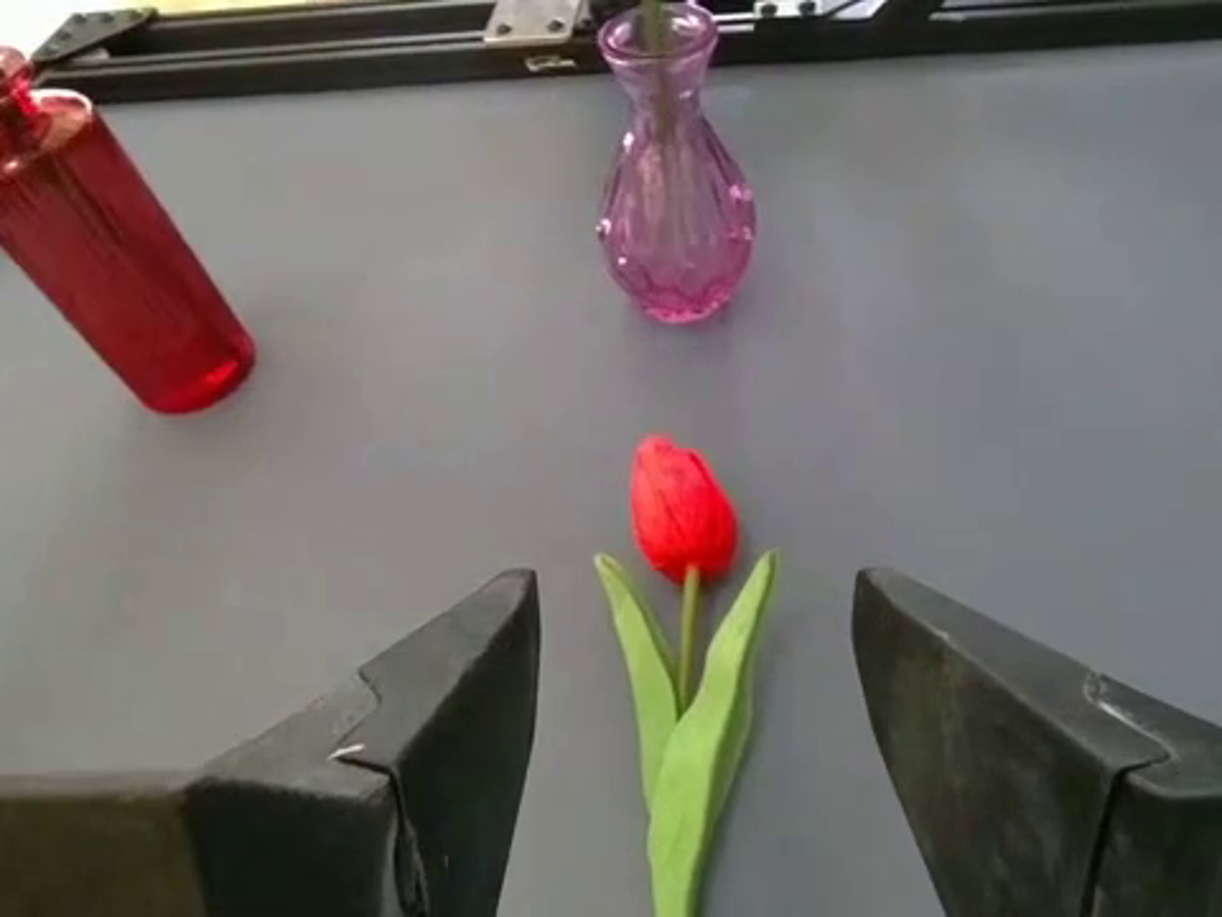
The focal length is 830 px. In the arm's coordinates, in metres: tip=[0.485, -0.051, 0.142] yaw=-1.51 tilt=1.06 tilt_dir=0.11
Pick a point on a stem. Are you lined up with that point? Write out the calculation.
Stem: at (693, 571)
Where the gripper would land if lowered straight down: (711, 872)
Offset right in the image ≈ 0.001 m
Offset up in the image ≈ 0.081 m
Image right, in the arm's axes = (cos(yaw), sin(yaw)) = (cos(-1.51), sin(-1.51)) = (0.061, -0.998)
Image up, in the arm's axes = (-sin(yaw), cos(yaw)) = (0.998, 0.061)
Move = offset right × image right + offset up × image up = 0.001 × (0.061, -0.998) + 0.081 × (0.998, 0.061) = (0.081, 0.004) m
Target = tip + move = (0.485, -0.051) + (0.081, 0.004) = (0.566, -0.047) m
Distance to move = √(0.081² + 0.004²) = 0.081 m
Lined up (within 0.02 m)? 0.081 ≥ 0.02, so no
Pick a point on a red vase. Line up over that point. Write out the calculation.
Red vase: at (36, 169)
Where the gripper would land if lowered straight down: (711, 872)
Offset right in the image ≈ -0.194 m
Offset up in the image ≈ 0.180 m
Image right, in the arm's axes = (cos(yaw), sin(yaw)) = (cos(-1.51), sin(-1.51)) = (0.061, -0.998)
Image up, in the arm's axes = (-sin(yaw), cos(yaw)) = (0.998, 0.061)
Move = offset right × image right + offset up × image up = -0.194 × (0.061, -0.998) + 0.180 × (0.998, 0.061) = (0.168, 0.205) m
Target = tip + move = (0.485, -0.051) + (0.168, 0.205) = (0.653, 0.154) m
Distance to move = √(0.168² + 0.205²) = 0.265 m
Lined up already (within 0.02 m)? 0.265 ≥ 0.02, so no
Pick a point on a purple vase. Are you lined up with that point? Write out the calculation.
Purple vase: at (675, 227)
Where the gripper would land if lowered straight down: (711, 872)
Offset right in the image ≈ 0.003 m
Offset up in the image ≈ 0.198 m
Image right, in the arm's axes = (cos(yaw), sin(yaw)) = (cos(-1.51), sin(-1.51)) = (0.061, -0.998)
Image up, in the arm's axes = (-sin(yaw), cos(yaw)) = (0.998, 0.061)
Move = offset right × image right + offset up × image up = 0.003 × (0.061, -0.998) + 0.198 × (0.998, 0.061) = (0.198, 0.009) m
Target = tip + move = (0.485, -0.051) + (0.198, 0.009) = (0.683, -0.042) m
Distance to move = √(0.198² + 0.009²) = 0.198 m
Lined up (within 0.02 m)? 0.198 ≥ 0.02, so no
